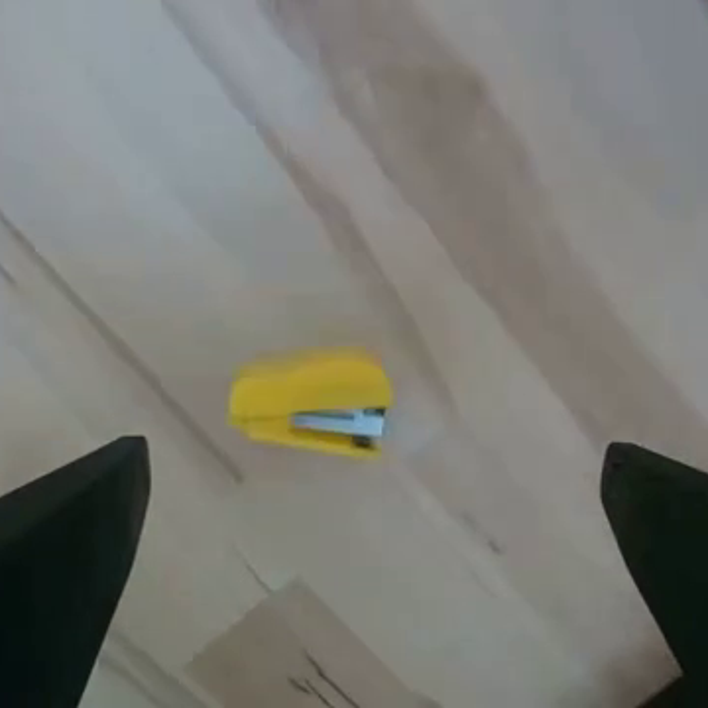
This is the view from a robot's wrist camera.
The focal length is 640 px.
1. How far should the hand move laterally to line up with the small yellow stapler?
Left by 1.3 cm.
2. Give the along-axis distance from the fingertip plane to the small yellow stapler.
Approximately 4.1 cm.
